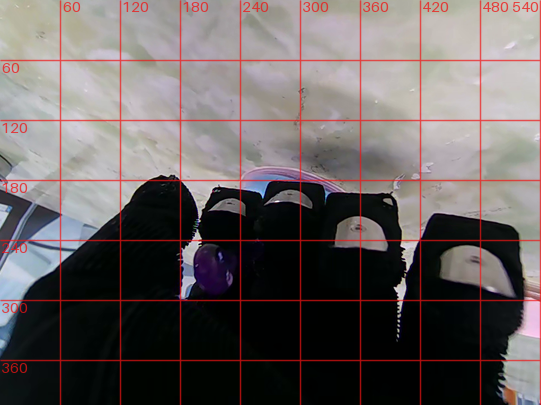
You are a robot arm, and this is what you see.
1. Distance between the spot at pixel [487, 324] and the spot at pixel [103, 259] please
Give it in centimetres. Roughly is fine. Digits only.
8
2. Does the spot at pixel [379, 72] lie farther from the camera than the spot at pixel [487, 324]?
yep
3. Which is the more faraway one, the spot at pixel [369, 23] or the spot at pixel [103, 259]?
spot at pixel [369, 23]
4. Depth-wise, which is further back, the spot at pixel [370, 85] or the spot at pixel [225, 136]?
spot at pixel [225, 136]
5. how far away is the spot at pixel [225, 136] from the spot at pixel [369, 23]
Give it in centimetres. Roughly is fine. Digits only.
9
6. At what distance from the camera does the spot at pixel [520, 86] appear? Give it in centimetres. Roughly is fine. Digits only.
9
